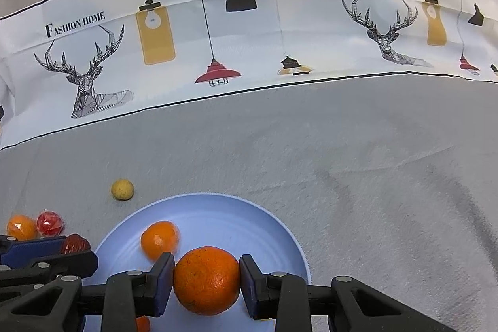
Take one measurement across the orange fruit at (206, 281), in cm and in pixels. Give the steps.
Physical size ≈ 3.2 cm
Edges: (206, 246), (206, 315)
Size in the image = 315 - 246 = 69 px
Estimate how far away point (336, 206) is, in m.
0.29
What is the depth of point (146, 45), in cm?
51.1
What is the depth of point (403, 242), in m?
0.24
